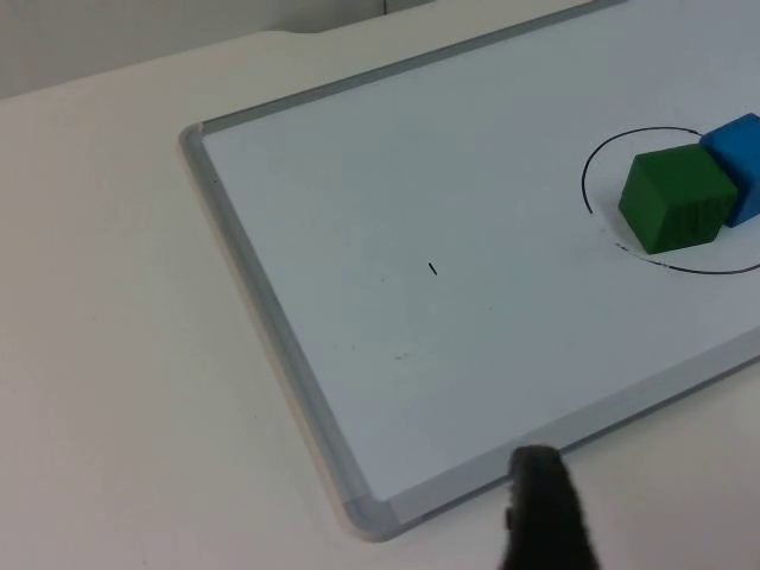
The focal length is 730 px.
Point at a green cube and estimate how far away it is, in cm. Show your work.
Location: (679, 196)
Edges: (668, 150), (688, 246)
Size in the image = sqrt((688 - 668)**2 + (246 - 150)**2) = 98 px
Physical size ~ 6.8 cm
Distance from the camera = focal length * physical size / size in the image = 730 * 6.8 / 98 = 50.7 cm
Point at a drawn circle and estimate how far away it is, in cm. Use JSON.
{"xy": [624, 248], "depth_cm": 51.6}
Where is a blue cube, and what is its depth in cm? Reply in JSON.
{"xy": [732, 143], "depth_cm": 50.4}
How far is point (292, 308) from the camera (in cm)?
49.5
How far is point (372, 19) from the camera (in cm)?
73.5
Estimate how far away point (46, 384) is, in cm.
46.4
